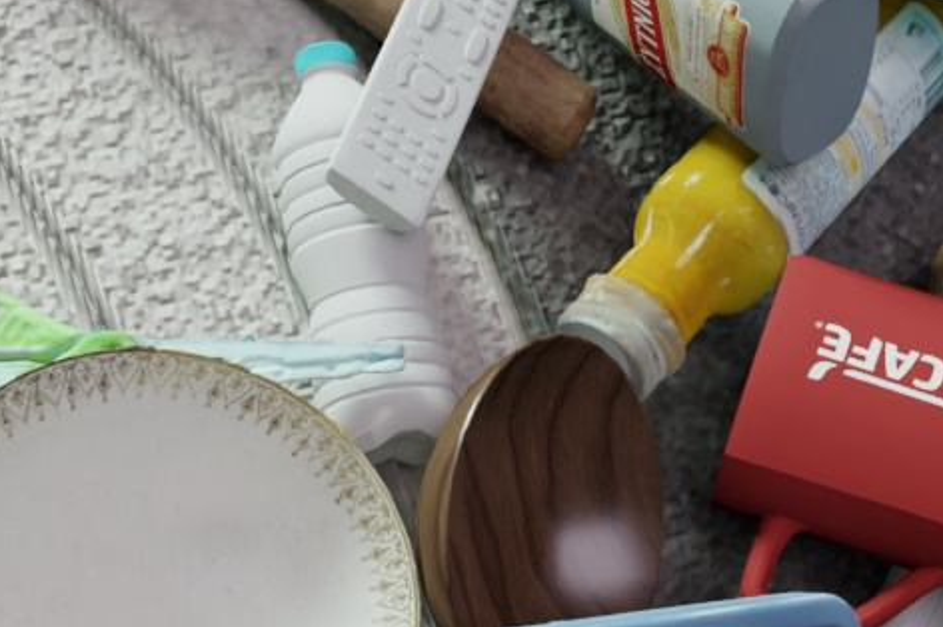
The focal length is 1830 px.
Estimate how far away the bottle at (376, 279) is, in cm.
58.1
